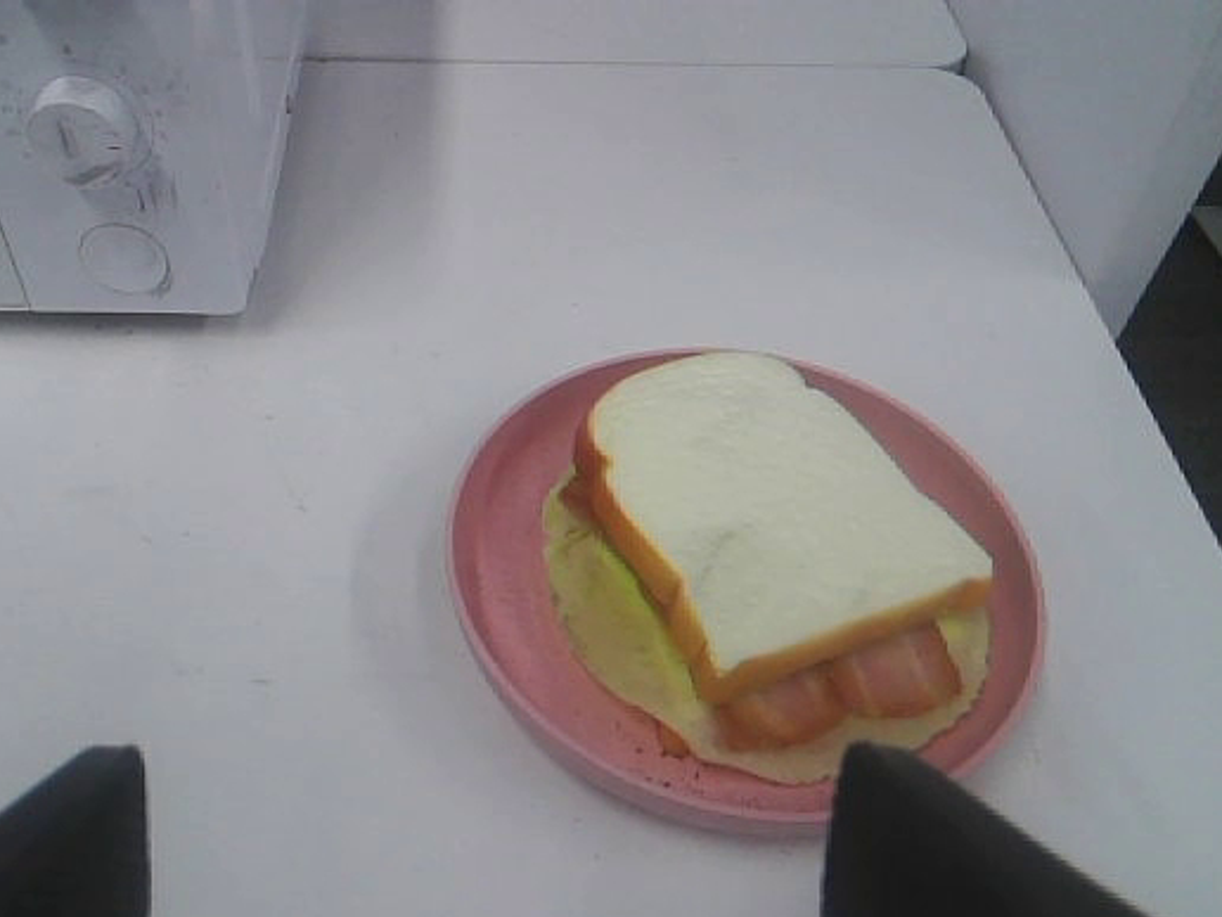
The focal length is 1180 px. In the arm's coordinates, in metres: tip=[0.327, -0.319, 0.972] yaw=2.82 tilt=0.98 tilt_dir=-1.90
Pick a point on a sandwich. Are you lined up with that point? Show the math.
Sandwich: at (780, 534)
Going straight down, the gripper lands: below the picture
Error right in the picture ≈ 0.104 m
Error up in the picture ≈ 0.180 m
Picture right, in the arm's axes = (cos(yaw), sin(yaw)) = (cos(2.82), sin(2.82)) = (-0.949, 0.316)
Picture up, in the arm's axes = (-sin(yaw), cos(yaw)) = (-0.316, -0.949)
Move = error right × picture right + error up × picture up = 0.104 × (-0.949, 0.316) + 0.180 × (-0.316, -0.949) = (-0.156, -0.138) m
Target = tip + move = (0.327, -0.319) + (-0.156, -0.138) = (0.171, -0.457) m
Length of the move = √((-0.156)² + (-0.138)²) = 0.208 m
Lined up (within 0.02 m)? 0.208 ≥ 0.02, so no
